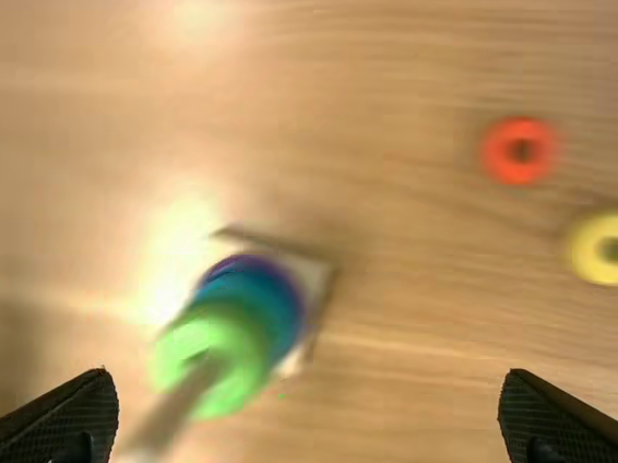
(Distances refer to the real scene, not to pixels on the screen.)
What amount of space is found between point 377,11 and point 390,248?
15.8 centimetres

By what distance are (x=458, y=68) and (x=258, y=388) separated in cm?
23.2

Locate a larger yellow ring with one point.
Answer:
[583, 249]

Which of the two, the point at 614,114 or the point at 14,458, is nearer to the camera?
the point at 14,458

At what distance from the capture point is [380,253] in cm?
30.0

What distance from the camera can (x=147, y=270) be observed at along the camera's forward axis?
31.8 cm

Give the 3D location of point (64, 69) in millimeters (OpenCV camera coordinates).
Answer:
(-176, -117, 303)

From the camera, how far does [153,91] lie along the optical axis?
29.9cm

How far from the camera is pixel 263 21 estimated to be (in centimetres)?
28.5

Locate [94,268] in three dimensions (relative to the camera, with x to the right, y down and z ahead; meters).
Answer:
(-0.164, 0.028, 0.322)

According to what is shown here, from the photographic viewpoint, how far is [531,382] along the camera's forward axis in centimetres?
8.4

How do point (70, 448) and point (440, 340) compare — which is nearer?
point (70, 448)

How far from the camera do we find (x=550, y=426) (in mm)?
76

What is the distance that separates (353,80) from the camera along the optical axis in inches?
11.23

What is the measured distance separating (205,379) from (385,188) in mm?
176

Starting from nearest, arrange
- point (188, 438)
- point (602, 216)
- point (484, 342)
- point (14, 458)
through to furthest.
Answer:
1. point (14, 458)
2. point (602, 216)
3. point (484, 342)
4. point (188, 438)

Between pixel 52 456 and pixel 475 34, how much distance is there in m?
0.303

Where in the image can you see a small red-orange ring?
[496, 153]

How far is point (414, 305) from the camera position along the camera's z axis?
0.302m
